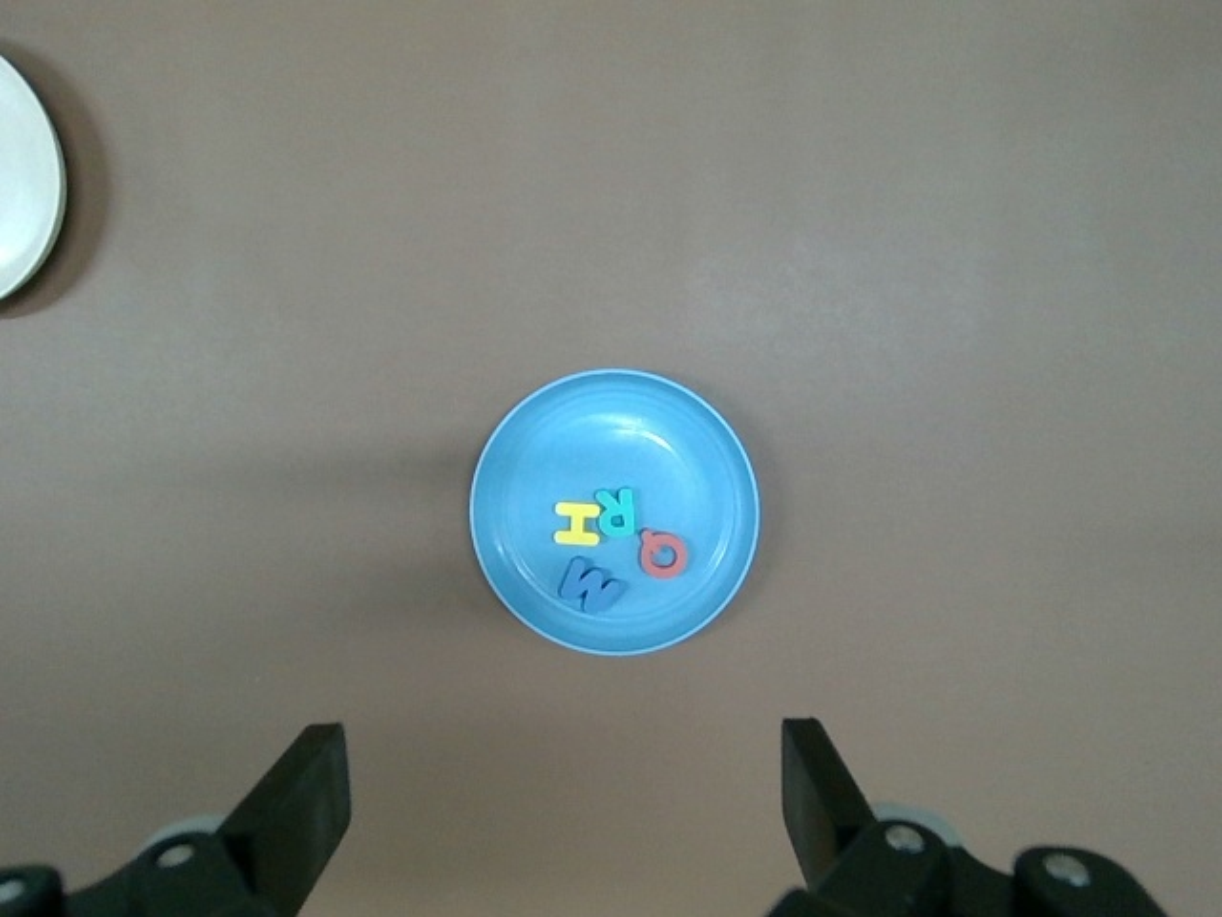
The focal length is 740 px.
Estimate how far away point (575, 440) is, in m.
0.519
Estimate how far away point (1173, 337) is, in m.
0.491
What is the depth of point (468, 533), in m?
0.537
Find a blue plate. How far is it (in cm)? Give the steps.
Position in the image: (617, 463)
Edge pixels: (470, 511), (758, 511)
Size in the image = 758 - 470 = 288 px
Real size ≈ 19.8 cm
Depth = focal length * real size / size in the image = 740 * 19.8 / 288 = 50.9 cm
